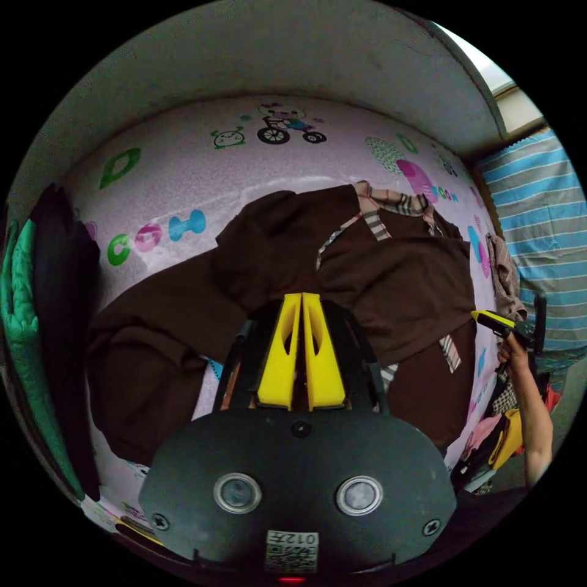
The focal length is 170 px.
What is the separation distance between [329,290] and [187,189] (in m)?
0.23

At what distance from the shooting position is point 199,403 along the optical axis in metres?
0.16

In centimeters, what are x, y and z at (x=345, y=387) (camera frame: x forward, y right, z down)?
(6.4, 2.1, 3.8)

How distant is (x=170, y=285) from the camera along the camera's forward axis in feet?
0.50

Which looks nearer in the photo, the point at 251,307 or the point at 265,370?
the point at 265,370

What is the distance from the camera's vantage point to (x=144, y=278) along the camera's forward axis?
0.496ft

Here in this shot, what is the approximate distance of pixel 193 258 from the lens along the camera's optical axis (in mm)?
164

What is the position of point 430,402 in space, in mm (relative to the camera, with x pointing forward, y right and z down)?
(238, 269, 207)

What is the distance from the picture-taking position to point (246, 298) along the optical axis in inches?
6.71

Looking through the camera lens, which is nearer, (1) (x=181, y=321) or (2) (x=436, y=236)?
(1) (x=181, y=321)

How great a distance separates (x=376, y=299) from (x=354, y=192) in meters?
0.17

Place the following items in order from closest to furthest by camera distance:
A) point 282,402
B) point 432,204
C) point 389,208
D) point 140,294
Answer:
1. point 282,402
2. point 140,294
3. point 389,208
4. point 432,204

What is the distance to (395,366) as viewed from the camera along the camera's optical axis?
21.7 cm

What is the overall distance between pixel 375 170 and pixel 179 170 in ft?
1.12

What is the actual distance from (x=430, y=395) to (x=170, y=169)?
59.1 centimetres

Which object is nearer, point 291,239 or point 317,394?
point 317,394

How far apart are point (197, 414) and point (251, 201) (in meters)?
0.27

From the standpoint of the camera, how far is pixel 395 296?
22.8 centimetres

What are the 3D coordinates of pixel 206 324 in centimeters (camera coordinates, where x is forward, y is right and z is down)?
(15.8, -8.8, 2.7)

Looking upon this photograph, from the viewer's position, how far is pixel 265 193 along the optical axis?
7.97 inches

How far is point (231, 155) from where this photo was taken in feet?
0.64

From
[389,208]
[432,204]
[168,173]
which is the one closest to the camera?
[168,173]

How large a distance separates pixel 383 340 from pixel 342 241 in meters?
0.14
